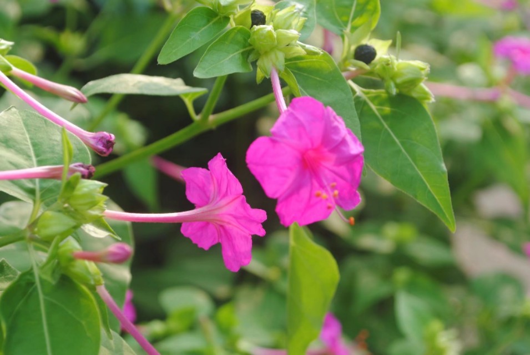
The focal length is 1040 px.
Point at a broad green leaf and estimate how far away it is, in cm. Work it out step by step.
Location: (405, 148)
Endpoints: (368, 91), (454, 229)
Size in the image = sqrt((454 - 368)^2 + (229 - 91)^2) = 163 px
Physical size: about 4.4 cm
Depth = focal length * physical size / size in the image = 1040 * 4.4 / 163 = 28.1 cm
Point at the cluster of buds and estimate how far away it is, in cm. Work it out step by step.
Location: (71, 209)
Endpoints: (38, 236), (104, 183)
Size in the image = sqrt((104 - 38)^2 + (236 - 183)^2) = 85 px
Physical size: about 2.0 cm
Depth = focal length * physical size / size in the image = 1040 * 2.0 / 85 = 24.5 cm
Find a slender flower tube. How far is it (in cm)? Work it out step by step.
Location: (212, 213)
Endpoints: (107, 209), (265, 232)
Size in the image = sqrt((265 - 107)^2 + (232 - 209)^2) = 160 px
Physical size: about 4.0 cm
Depth = focal length * physical size / size in the image = 1040 * 4.0 / 160 = 26.0 cm
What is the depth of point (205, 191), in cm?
27.1
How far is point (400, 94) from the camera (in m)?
0.29
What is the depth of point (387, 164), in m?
0.27
